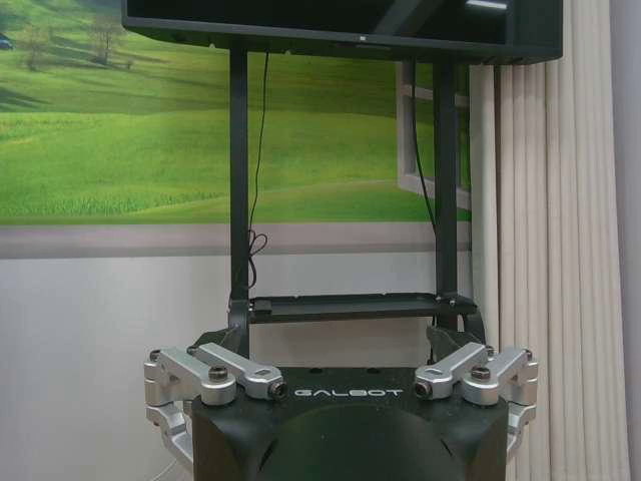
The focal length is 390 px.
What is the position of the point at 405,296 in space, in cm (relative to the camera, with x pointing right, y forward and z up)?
(23.1, 100.5, -13.2)

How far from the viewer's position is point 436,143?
999 mm

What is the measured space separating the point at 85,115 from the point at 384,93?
781 millimetres

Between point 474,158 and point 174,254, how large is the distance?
32.73 inches

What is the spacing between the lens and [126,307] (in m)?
1.008

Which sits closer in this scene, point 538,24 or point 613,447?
point 538,24

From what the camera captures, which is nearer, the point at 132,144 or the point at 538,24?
the point at 538,24

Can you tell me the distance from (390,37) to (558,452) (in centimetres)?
109.5

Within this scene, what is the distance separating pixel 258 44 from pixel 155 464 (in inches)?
41.93

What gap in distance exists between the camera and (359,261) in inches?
42.29

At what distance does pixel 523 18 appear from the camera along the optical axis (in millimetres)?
873

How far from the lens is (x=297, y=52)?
0.871 m

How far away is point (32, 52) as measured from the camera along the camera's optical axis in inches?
38.18

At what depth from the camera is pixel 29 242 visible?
97.8 cm

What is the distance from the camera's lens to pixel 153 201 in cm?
101.0

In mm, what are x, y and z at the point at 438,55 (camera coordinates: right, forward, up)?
(281, 887, 432)

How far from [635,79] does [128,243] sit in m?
1.348

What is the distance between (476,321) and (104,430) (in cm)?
96.4

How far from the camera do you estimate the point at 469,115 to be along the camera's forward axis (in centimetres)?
108.9

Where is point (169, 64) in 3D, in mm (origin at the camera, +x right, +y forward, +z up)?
(-376, 1008, 467)
